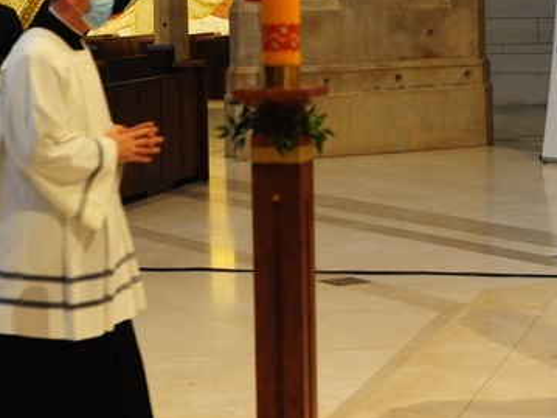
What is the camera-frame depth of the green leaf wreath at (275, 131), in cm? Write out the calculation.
Edge pixels: (217, 128), (333, 132)
Physical size across the view ~ 28.6 cm
Size in pixels = sqrt((333 - 217)**2 + (132 - 128)**2) = 116 px
Focal length ~ 1650 px
Distance = focal length * physical size / size in pixels = 1650 * 28.6 / 116 = 406.8 cm
